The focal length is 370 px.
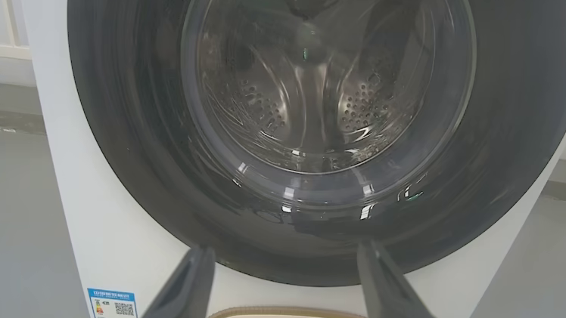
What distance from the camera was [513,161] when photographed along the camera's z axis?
37.0cm

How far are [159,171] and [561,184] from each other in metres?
1.39

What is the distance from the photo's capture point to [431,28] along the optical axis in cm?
37.3

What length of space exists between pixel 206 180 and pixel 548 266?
927 millimetres

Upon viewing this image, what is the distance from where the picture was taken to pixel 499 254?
477mm

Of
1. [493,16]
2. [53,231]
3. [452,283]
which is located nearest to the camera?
[493,16]

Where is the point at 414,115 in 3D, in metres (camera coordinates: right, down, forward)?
(0.151, -0.050, 0.431)

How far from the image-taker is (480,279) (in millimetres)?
497

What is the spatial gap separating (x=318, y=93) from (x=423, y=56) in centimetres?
11.9

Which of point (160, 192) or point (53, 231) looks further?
point (53, 231)

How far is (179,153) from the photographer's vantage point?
40.3cm

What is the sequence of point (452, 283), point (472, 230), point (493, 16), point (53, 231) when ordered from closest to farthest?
point (493, 16) → point (472, 230) → point (452, 283) → point (53, 231)

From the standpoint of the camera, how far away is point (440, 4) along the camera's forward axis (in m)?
0.35

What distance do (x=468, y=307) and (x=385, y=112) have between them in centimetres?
32.0

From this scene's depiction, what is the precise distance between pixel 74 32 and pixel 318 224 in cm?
30.6

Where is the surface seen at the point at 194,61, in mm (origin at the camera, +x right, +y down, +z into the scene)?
(-89, -97, 388)

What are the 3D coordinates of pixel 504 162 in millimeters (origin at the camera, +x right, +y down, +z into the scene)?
(225, 4, 373)

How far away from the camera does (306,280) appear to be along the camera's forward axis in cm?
44.9

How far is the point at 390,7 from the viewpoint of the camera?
1.239ft

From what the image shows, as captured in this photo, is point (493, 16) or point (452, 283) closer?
point (493, 16)

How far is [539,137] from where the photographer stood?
13.97 inches

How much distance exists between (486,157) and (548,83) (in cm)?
8.7

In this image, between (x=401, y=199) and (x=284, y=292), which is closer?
(x=401, y=199)
